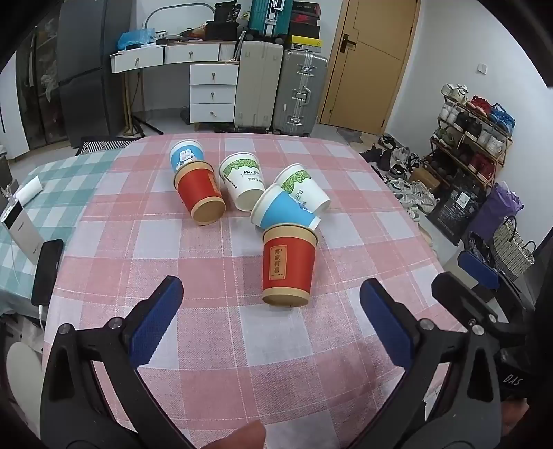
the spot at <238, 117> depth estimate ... 150.5 centimeters.
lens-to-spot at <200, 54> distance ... 108.6 centimeters.
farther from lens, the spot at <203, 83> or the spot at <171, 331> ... The spot at <203, 83>.
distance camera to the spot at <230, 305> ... 23.9 centimeters.
